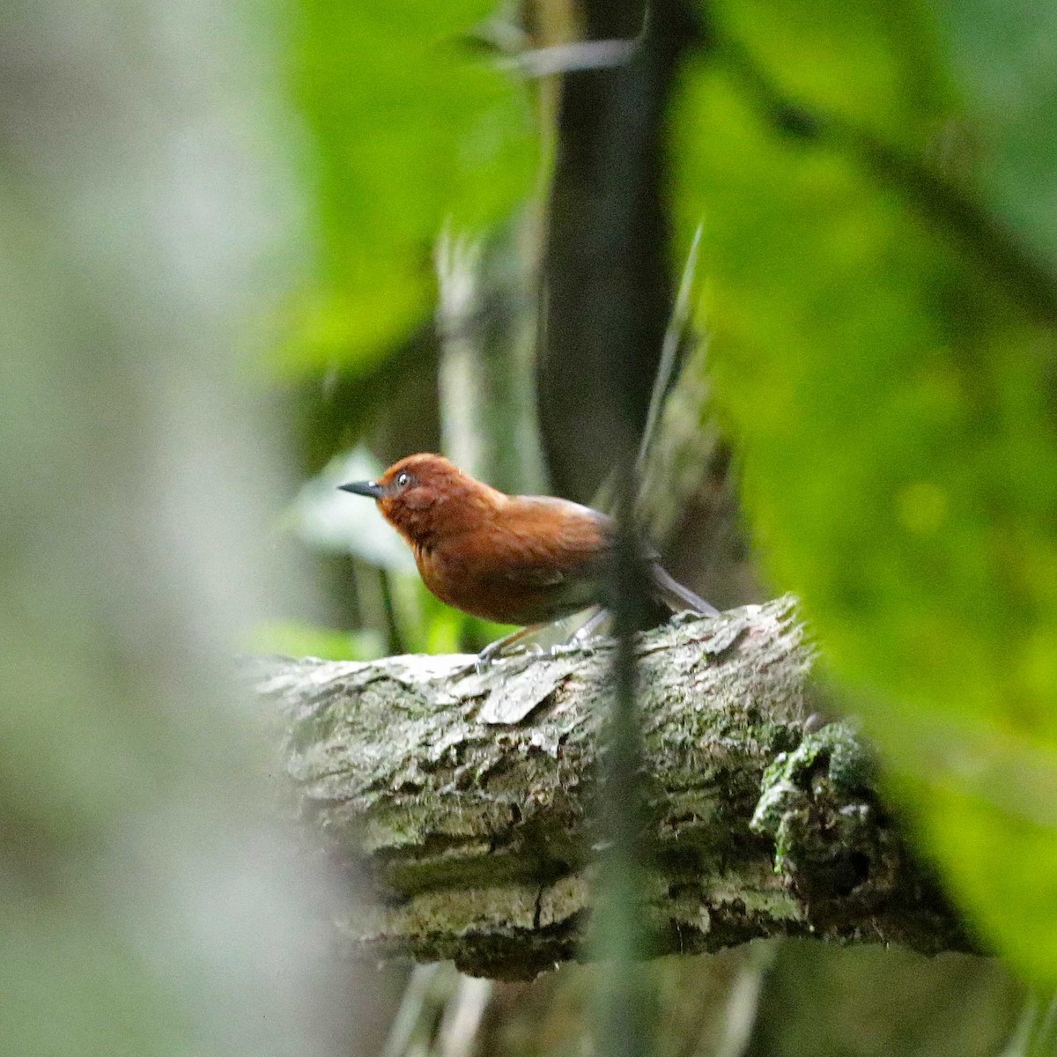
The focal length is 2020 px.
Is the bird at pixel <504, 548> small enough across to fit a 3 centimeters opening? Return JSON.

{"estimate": false}

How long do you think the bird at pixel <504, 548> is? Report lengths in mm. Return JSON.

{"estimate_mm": 141}

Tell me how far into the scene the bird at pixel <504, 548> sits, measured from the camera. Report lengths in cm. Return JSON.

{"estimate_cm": 71.6}

